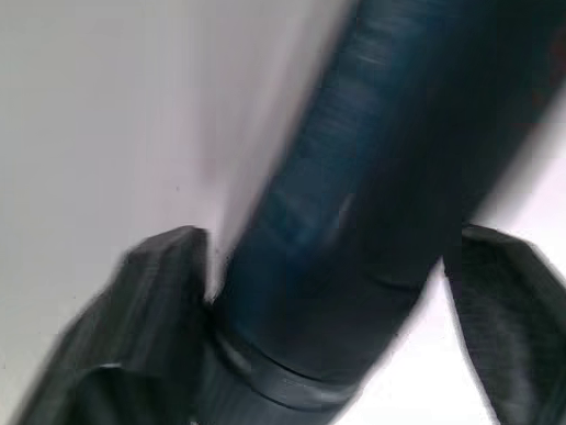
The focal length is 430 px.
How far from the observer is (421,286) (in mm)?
82

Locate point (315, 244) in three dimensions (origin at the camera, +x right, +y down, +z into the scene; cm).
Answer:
(0.5, 0.5, 7.3)

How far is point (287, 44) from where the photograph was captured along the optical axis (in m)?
0.08

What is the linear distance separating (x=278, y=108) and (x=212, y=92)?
14mm

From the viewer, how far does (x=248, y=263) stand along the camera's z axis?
0.260 ft

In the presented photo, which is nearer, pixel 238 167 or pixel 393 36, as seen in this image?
pixel 393 36

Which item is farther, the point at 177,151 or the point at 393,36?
the point at 177,151

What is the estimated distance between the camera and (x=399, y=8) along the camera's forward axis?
65 millimetres

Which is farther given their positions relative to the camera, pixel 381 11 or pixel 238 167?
pixel 238 167

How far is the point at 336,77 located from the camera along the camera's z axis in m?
0.07

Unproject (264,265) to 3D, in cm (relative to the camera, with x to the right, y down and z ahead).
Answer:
(-0.3, 0.9, 7.7)

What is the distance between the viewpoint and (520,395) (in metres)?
0.07

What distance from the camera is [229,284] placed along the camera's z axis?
0.08 metres

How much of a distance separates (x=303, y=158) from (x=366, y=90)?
15 millimetres

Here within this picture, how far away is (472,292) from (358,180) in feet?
0.11

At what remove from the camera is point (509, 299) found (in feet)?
0.23

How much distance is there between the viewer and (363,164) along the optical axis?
2.67 inches

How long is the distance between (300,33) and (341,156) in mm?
28

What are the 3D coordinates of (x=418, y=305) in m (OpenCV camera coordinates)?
(0.026, 0.018, 0.083)

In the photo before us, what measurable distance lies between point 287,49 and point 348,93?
2.1cm
